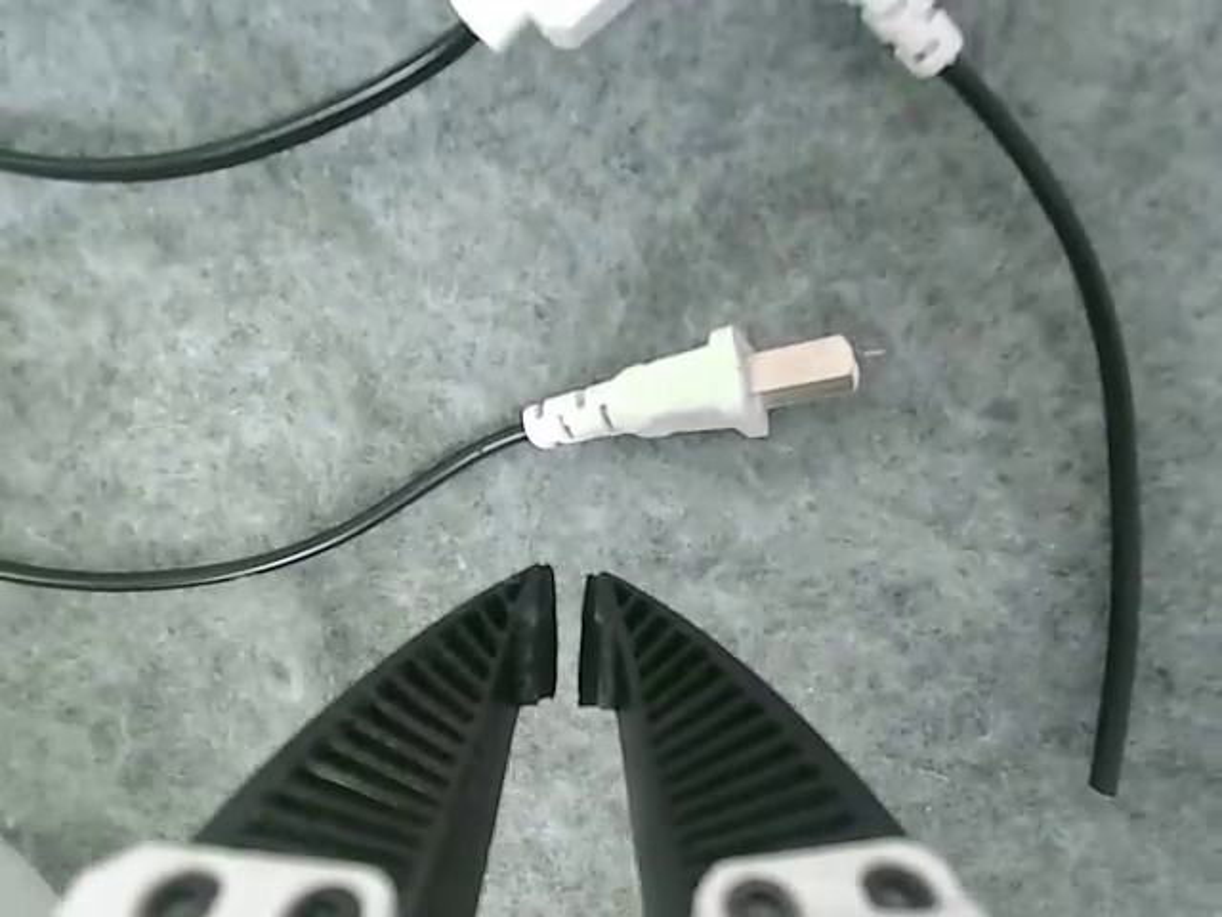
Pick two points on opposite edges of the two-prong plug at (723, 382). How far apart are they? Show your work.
True span ≈ 4.6 cm
Edge pixels: (577, 389), (858, 376)
Span in the image = √((858 − 577)² + (389 − 376)²) = 281 px
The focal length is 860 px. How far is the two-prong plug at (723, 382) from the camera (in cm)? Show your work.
Distance from the camera = focal length × true span ÷ span in the image = 860 × 4.6 ÷ 281 = 14.1 cm
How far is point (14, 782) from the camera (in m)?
0.171
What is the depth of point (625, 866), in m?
0.166
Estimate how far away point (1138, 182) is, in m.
0.139
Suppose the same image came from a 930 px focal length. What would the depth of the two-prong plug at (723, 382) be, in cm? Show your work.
Distance from the camera = focal length × true span ÷ span in the image = 930 × 4.6 ÷ 281 = 15.2 cm
